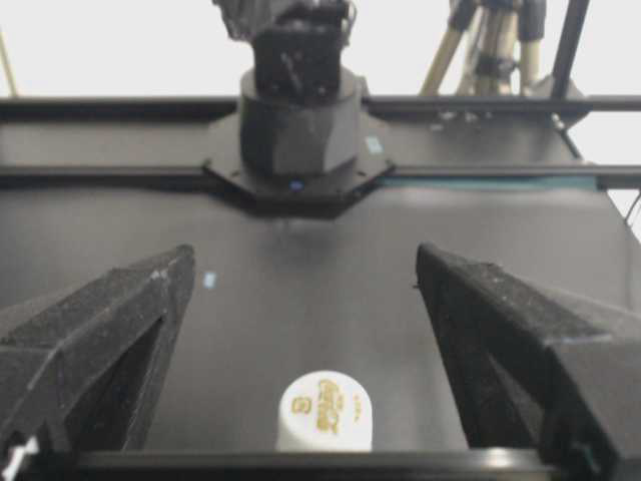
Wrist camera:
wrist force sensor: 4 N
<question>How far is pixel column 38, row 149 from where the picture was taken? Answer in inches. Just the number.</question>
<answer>25.7</answer>
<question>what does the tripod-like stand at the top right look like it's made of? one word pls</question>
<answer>Wood</answer>
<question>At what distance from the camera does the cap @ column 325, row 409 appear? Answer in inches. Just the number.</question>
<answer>6.9</answer>
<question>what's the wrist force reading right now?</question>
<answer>4 N</answer>
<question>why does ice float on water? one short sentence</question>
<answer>Ice is less dense than liquid water.</answer>
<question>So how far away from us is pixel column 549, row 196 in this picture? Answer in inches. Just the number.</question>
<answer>24.0</answer>
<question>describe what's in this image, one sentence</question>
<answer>A wrist or gripper camera view shows two dark gripper fingers spread on either side of a round white object with gold printing on top, with a dark table, a black cylindrical base and tripod-like legs behind.</answer>
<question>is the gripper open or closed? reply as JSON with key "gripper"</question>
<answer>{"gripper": "open"}</answer>
